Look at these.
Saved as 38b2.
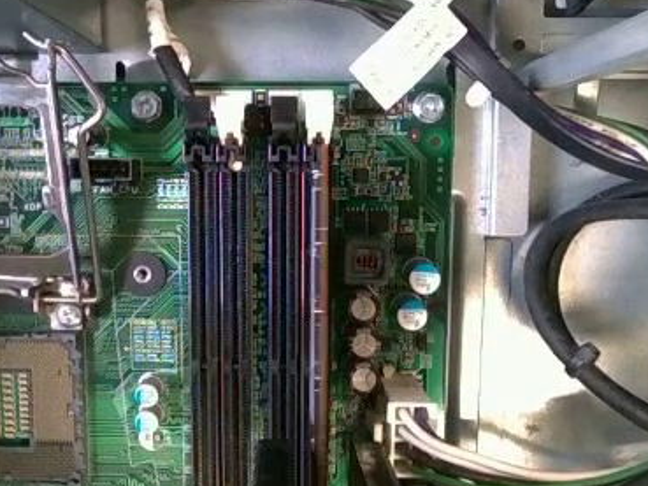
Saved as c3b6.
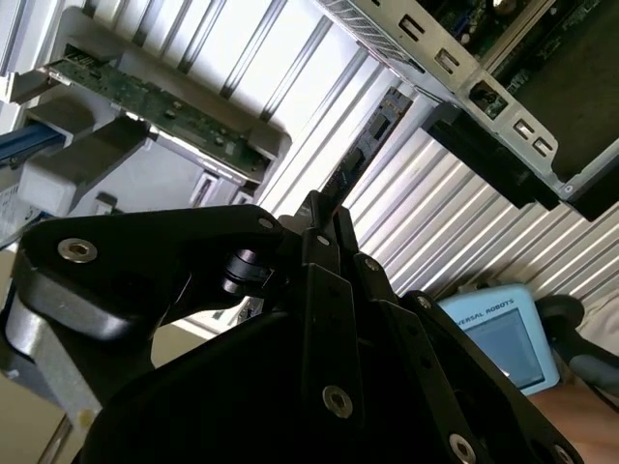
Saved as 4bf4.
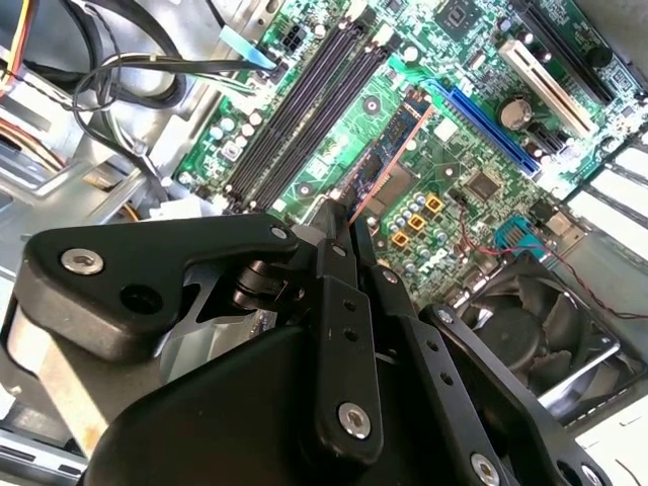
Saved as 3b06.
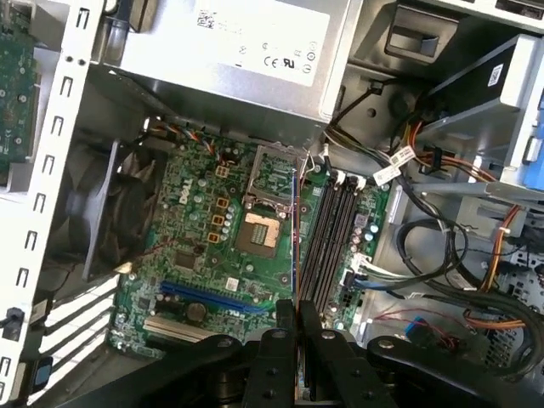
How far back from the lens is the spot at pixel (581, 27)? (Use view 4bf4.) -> 9.9 inches.
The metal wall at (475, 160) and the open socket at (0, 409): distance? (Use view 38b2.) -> 5.7 inches.
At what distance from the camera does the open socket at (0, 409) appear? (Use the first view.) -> 7.2 inches.
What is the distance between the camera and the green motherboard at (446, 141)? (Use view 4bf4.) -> 11.1 inches.
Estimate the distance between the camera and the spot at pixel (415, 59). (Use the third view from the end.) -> 6.6 inches.
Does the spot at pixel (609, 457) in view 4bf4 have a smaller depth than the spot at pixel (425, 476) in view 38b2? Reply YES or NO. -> NO.
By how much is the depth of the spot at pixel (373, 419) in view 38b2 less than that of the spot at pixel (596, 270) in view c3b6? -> 10.7 inches.
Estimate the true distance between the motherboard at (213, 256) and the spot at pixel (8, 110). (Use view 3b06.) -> 9.3 inches.
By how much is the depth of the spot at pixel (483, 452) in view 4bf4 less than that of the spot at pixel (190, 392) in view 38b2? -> 4.3 inches.
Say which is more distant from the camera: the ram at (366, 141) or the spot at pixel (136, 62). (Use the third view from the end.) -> The spot at pixel (136, 62).
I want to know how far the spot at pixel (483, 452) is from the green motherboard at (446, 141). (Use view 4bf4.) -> 9.8 inches.
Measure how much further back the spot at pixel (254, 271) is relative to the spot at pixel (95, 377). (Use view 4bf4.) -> 1.6 inches.
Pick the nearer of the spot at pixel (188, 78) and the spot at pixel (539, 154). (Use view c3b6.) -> The spot at pixel (539, 154).
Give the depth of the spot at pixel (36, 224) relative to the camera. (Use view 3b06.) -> 7.4 inches.
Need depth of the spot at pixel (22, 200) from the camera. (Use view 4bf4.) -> 7.2 inches.
